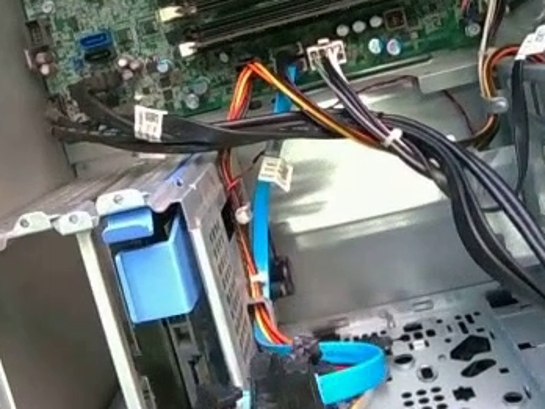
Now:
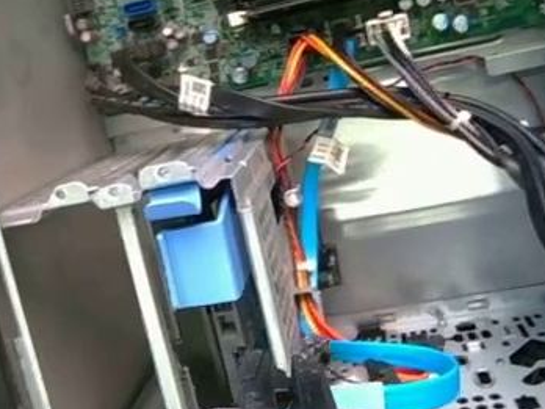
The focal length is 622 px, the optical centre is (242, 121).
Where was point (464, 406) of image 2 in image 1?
[408, 400]
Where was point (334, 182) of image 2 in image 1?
[285, 197]
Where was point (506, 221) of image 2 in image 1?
[445, 227]
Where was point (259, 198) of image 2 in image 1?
[209, 217]
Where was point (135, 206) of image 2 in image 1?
[94, 230]
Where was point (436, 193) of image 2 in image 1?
[380, 204]
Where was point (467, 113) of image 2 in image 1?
[399, 131]
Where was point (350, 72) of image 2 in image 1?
[291, 97]
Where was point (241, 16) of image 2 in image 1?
[191, 47]
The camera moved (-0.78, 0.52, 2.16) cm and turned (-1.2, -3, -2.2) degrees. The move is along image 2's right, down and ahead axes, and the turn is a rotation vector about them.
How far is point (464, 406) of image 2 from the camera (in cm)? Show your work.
Same point in image 1: (408, 400)
Lens distortion: small
Without the rotation = (408, 400) rotated by (1.2, 3, 2.2) degrees = (431, 395)
Disparity in x = 431 - 464 = -33 px
Pixels from centre = 431 - 242 = 189 px
Depth = (focal length * move right - pixels from centre * move ahead) / disparity = (622 * (-0.78) - 189 * 2.16) / (-33) = (-485.16 - 408.24) / (-33) = -893.4 / (-33) = 27.1 cm
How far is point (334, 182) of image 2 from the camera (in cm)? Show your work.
Same point in image 1: (285, 197)
Lens distortion: small
Without the rotation = (285, 197) rotated by (1.2, 3, 2.2) degrees = (315, 186)
Disparity in x = 315 - 334 = -19 px
Pixels from centre = 315 - 242 = 73 px
Depth = (focal length * move right - pixels from centre * move ahead) / disparity = (622 * (-0.78) - 73 * 2.16) / (-19) = (-485.16 - 157.68) / (-19) = -642.84 / (-19) = 33.8 cm
